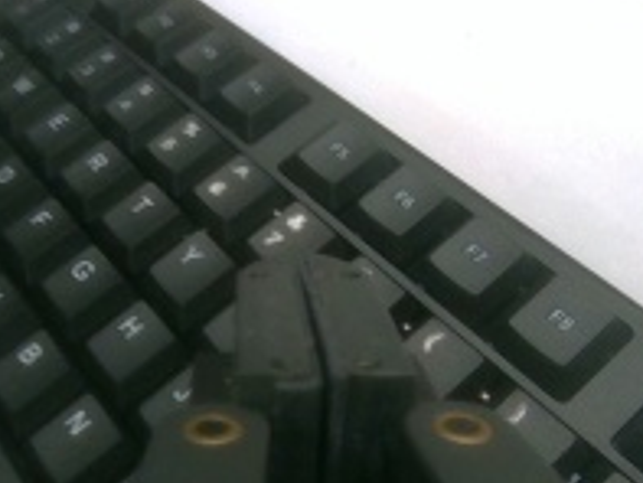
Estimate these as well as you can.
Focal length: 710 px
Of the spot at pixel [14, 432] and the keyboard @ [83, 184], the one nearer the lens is the spot at pixel [14, 432].
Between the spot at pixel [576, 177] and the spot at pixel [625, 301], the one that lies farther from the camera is the spot at pixel [576, 177].
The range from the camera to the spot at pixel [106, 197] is 158 millimetres.
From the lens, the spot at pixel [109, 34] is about 192 millimetres away.
